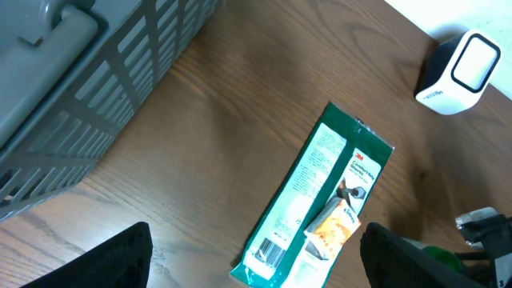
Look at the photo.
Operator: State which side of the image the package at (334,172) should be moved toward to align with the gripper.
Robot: left
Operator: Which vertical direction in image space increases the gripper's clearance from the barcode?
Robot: up
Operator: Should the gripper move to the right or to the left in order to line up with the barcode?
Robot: right
